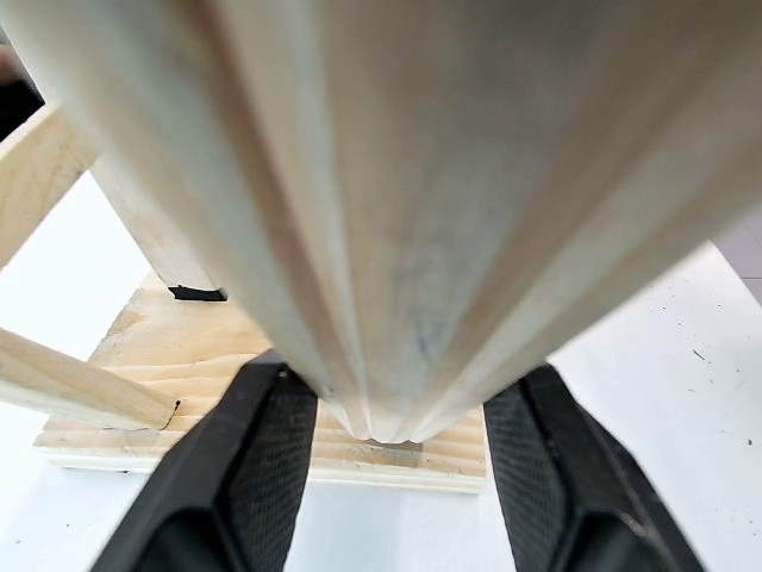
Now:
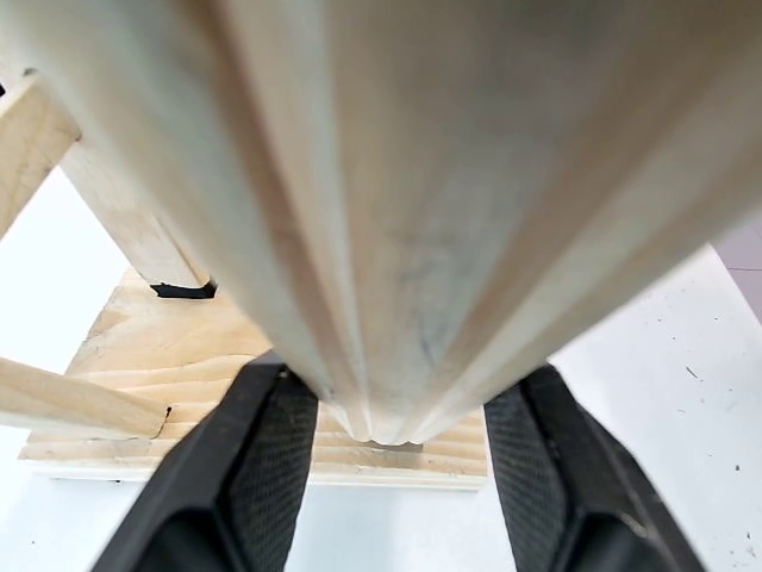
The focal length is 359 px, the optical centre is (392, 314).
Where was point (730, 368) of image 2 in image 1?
[735, 352]
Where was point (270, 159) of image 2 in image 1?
moved
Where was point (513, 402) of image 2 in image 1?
on the gripper
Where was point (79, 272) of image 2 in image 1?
[107, 267]
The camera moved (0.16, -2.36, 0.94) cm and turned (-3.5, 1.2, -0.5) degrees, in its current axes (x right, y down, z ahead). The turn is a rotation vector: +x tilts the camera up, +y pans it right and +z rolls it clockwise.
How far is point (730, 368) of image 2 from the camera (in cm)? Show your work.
In image 1: (735, 352)
Lens distortion: small
With the camera's turn undone = (735, 352) rotated by (3.5, -1.2, 0.5) degrees = (719, 332)
Disparity in y = 332 − 368 = -36 px
Pixels from centre = 332 − 314 = 18 px
Depth = (focal length × move down − pixels from centre × move ahead) / disparity = (359 × (-2.36) − 18 × 0.94) / (-36) = (-847.24 − 16.92) / (-36) = -864.16 / (-36) = 24.0 cm
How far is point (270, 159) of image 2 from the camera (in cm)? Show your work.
In image 1: it moved, so can't triangulate
Depth by eye ≈ 4.0 cm
